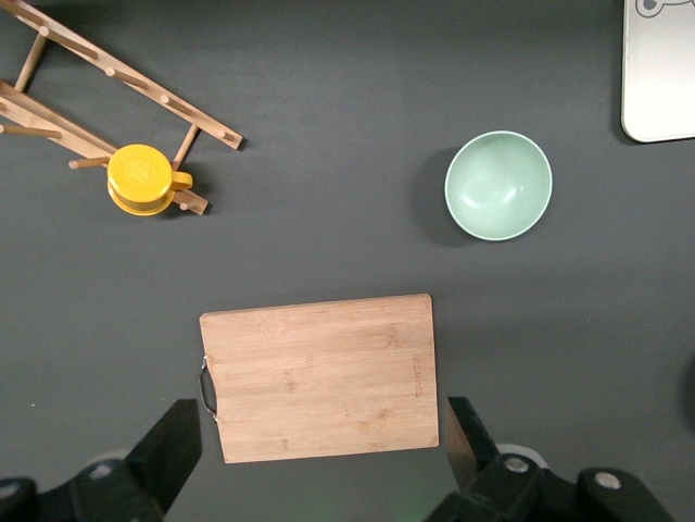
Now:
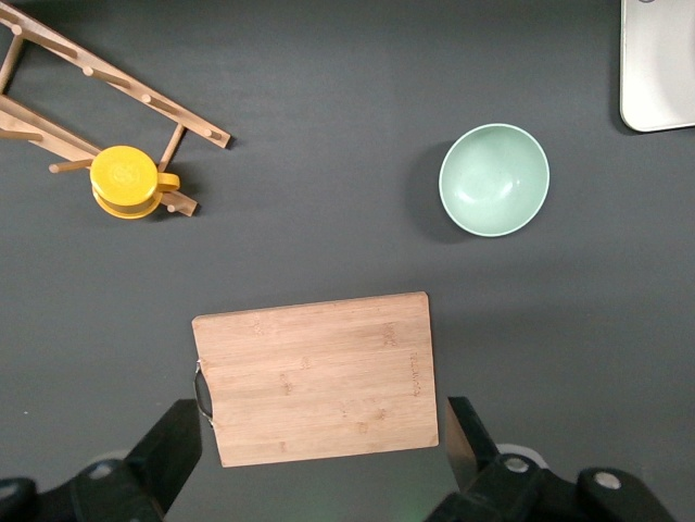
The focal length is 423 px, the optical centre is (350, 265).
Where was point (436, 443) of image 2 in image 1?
[436, 443]
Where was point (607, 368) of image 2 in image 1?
[606, 372]
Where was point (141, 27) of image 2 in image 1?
[159, 31]
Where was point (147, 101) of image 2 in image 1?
[164, 102]
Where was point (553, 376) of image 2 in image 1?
[552, 380]
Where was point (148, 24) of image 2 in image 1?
[166, 28]
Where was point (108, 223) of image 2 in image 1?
[121, 220]
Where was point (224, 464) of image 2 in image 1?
[226, 461]
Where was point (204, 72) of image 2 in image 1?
[219, 75]
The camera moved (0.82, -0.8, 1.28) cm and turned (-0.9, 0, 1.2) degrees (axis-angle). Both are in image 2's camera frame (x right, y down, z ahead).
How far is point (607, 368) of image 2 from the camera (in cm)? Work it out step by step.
In image 1: (606, 372)
Lens distortion: small
Without the rotation = (606, 372) rotated by (0.9, 0, -1.2) degrees = (607, 360)
Disparity in y = 360 − 368 = -8 px, too small to triangulate
Estimated depth ≈ 61.8 cm
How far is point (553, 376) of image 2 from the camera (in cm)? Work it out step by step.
In image 1: (552, 380)
Lens distortion: small
Without the rotation = (552, 380) rotated by (0.9, 0, -1.2) degrees = (553, 369)
Disparity in y = 369 − 376 = -7 px, too small to triangulate
Estimated depth ≈ 62.0 cm
